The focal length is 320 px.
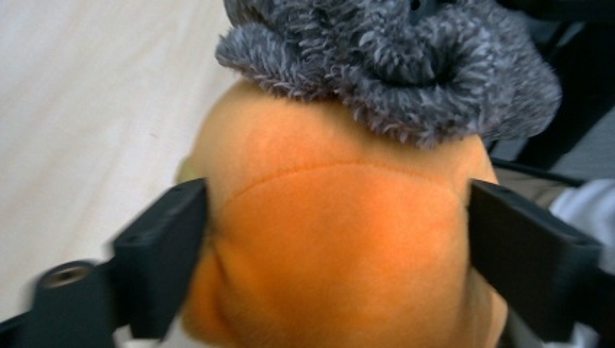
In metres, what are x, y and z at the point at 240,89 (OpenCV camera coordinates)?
(-0.020, -0.026, 0.095)

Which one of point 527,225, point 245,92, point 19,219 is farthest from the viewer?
point 19,219

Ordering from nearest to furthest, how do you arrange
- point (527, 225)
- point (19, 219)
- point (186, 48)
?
point (527, 225) < point (19, 219) < point (186, 48)

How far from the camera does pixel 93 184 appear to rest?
0.621ft

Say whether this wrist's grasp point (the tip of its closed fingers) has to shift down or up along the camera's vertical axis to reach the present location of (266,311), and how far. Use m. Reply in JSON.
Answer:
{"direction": "down", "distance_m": 0.026}

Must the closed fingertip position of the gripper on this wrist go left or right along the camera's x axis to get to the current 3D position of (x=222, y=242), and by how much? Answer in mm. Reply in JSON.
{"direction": "left", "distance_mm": 32}

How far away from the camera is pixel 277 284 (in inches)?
3.02

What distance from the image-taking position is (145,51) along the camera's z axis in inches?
9.67

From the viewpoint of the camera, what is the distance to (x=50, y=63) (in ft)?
0.775

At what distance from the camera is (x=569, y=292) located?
2.43 inches

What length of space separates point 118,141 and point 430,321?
0.684ft

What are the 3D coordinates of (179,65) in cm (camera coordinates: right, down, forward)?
(-9.8, -8.3, 23.9)

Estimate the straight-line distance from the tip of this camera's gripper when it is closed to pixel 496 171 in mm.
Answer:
300

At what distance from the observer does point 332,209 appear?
0.255 feet

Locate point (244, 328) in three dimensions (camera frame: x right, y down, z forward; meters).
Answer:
(-0.016, 0.039, 0.079)

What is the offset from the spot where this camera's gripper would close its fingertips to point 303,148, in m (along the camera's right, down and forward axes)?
(-0.011, -0.014, -0.029)

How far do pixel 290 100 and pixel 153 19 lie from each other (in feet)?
0.805

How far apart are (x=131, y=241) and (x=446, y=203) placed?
7.4 cm

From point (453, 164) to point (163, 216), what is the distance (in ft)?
0.252

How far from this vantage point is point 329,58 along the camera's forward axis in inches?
3.17

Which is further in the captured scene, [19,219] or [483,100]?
[19,219]

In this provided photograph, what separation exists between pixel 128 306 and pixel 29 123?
0.715ft

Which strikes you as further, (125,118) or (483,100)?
(125,118)

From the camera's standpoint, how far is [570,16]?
0.787 feet

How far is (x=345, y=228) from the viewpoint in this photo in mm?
77

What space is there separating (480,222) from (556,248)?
0.076ft

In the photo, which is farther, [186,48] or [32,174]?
[186,48]
